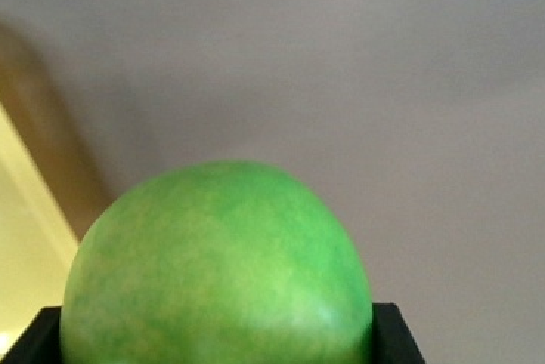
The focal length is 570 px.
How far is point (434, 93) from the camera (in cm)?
31.9
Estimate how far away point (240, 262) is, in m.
0.13
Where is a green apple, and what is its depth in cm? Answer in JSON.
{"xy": [216, 317], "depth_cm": 12.4}
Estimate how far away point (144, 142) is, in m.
0.34
